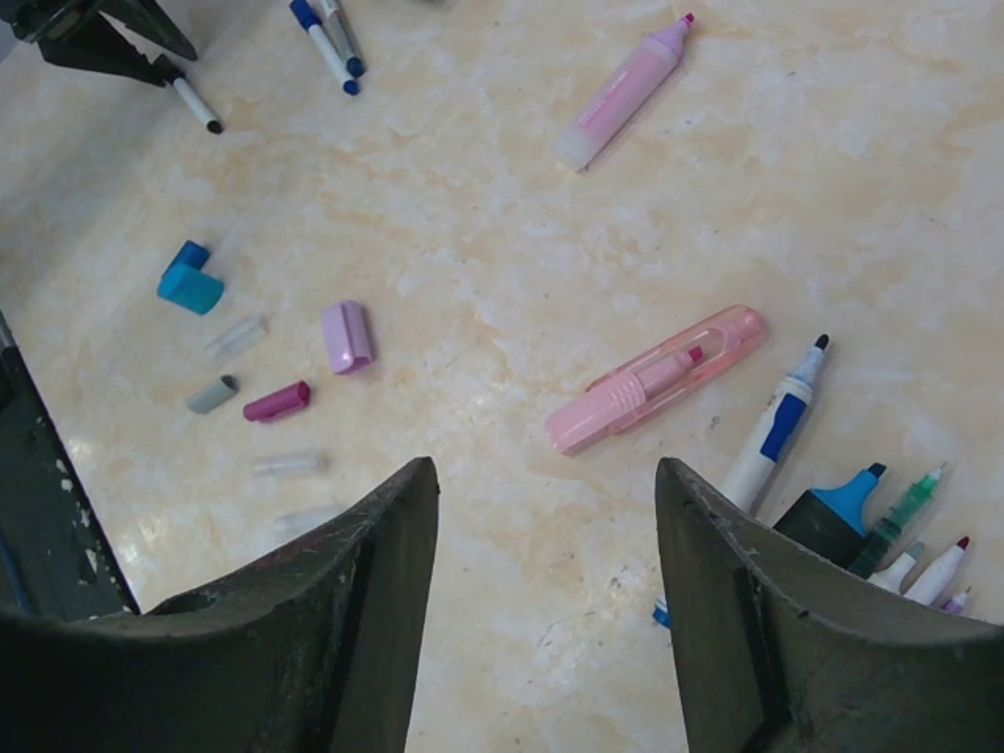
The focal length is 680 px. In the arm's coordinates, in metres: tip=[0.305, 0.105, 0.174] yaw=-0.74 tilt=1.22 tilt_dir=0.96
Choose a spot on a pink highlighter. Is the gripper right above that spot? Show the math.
Pink highlighter: pixel (658, 378)
Spot straight below the gripper: (677, 544)
Error right in the picture ≈ -0.002 m
Error up in the picture ≈ 0.072 m
Picture right, in the arm's axes = (cos(yaw), sin(yaw)) = (cos(-0.74), sin(-0.74)) = (0.738, -0.674)
Picture up, in the arm's axes = (-sin(yaw), cos(yaw)) = (0.674, 0.738)
Move = error right * picture right + error up * picture up = -0.002 * (0.738, -0.674) + 0.072 * (0.674, 0.738) = (0.047, 0.054) m
New position = tip + move = (0.305, 0.105) + (0.047, 0.054) = (0.352, 0.159) m
Length of the move = sqrt(0.047^2 + 0.054^2) = 0.072 m
Lined up (within 0.02 m)? 0.072 >= 0.02, so no
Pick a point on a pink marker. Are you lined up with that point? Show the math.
Pink marker: pixel (618, 94)
Spot straight below the gripper: (677, 544)
Error right in the picture ≈ -0.014 m
Error up in the picture ≈ 0.232 m
Picture right, in the arm's axes = (cos(yaw), sin(yaw)) = (cos(-0.74), sin(-0.74)) = (0.738, -0.674)
Picture up, in the arm's axes = (-sin(yaw), cos(yaw)) = (0.674, 0.738)
Move = error right * picture right + error up * picture up = -0.014 * (0.738, -0.674) + 0.232 * (0.674, 0.738) = (0.146, 0.181) m
New position = tip + move = (0.305, 0.105) + (0.146, 0.181) = (0.451, 0.286) m
Length of the move = sqrt(0.146^2 + 0.181^2) = 0.233 m
Lined up (within 0.02 m)? 0.233 >= 0.02, so no
